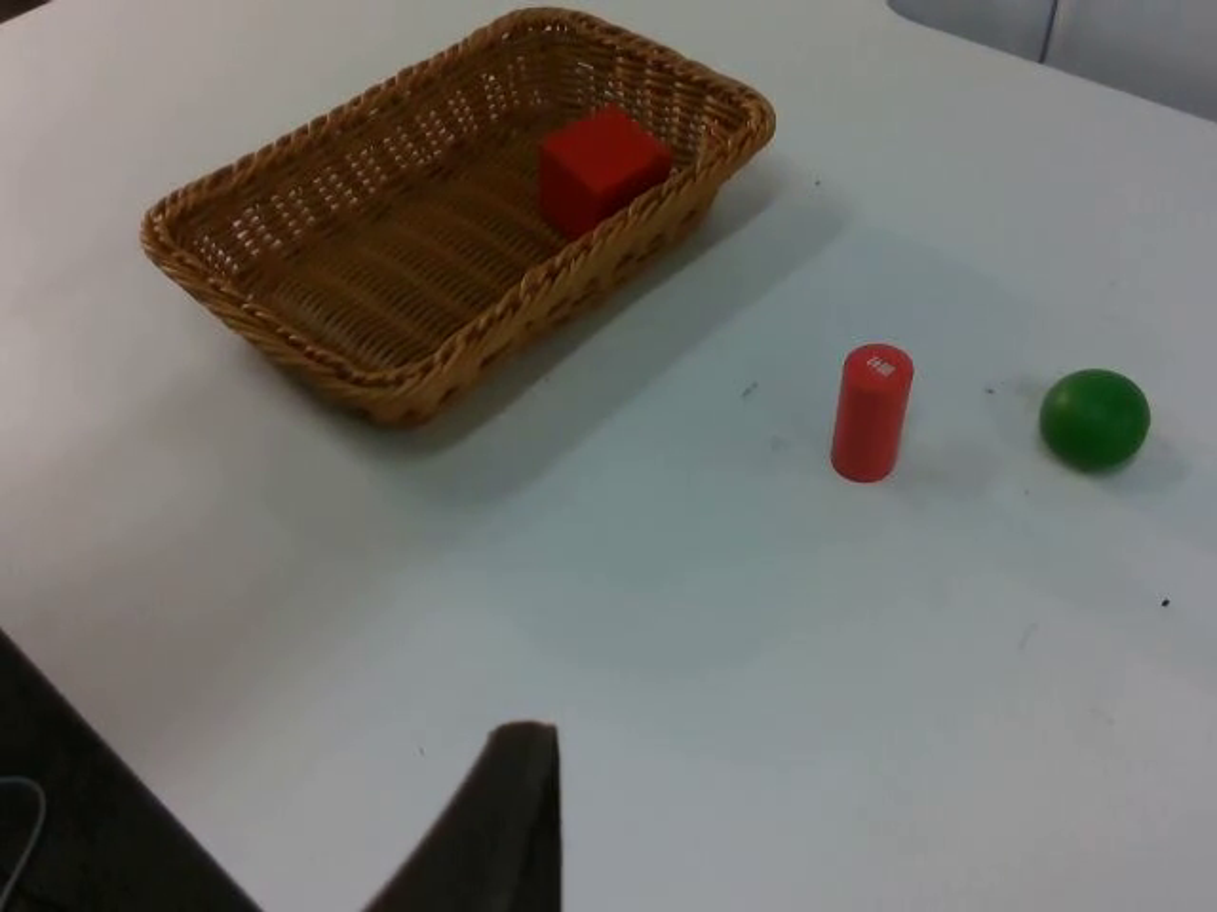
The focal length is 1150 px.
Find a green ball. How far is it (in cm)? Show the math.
Pixel: (1096, 418)
Opposite edges: (1070, 466), (1117, 373)
Apparent span = sqrt((1117 - 1070)**2 + (466 - 373)**2) = 104 px
Actual span ~ 4.4 cm
Distance = focal length * actual span / apparent span = 1150 * 4.4 / 104 = 48.7 cm
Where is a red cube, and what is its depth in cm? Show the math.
Pixel: (601, 166)
Opposite edges: (536, 206), (645, 131)
Apparent span = sqrt((645 - 536)**2 + (206 - 131)**2) = 132 px
Actual span ~ 7.1 cm
Distance = focal length * actual span / apparent span = 1150 * 7.1 / 132 = 61.9 cm
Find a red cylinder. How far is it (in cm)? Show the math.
Pixel: (869, 411)
Opposite edges: (858, 480), (883, 342)
Apparent span = sqrt((883 - 858)**2 + (480 - 342)**2) = 140 px
Actual span ~ 6.4 cm
Distance = focal length * actual span / apparent span = 1150 * 6.4 / 140 = 52.6 cm
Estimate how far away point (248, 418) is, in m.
0.57
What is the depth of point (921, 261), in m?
0.62
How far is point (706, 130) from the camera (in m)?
0.64
